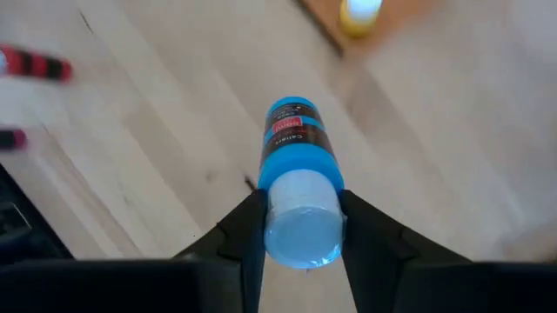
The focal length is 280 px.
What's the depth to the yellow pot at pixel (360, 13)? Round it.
9in

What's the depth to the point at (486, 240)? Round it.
13in

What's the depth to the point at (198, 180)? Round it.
14in

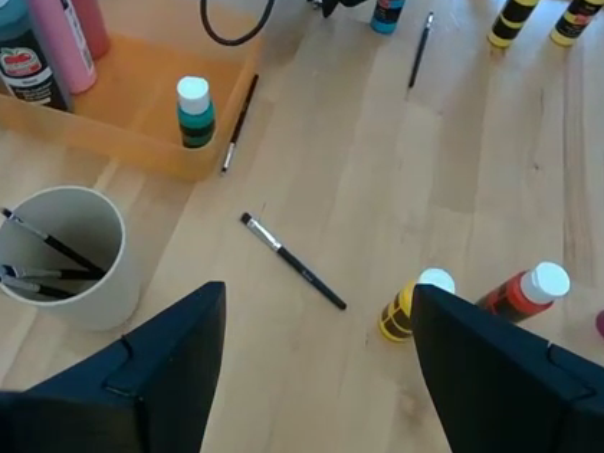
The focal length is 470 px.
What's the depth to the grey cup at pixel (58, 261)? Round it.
13in

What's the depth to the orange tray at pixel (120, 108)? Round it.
20in

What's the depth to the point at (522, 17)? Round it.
23in

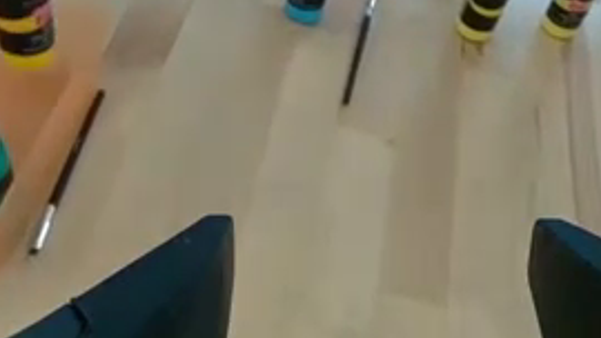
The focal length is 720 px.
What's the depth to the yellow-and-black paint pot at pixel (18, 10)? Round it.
16in

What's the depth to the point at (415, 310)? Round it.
18in

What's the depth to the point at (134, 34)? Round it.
23in

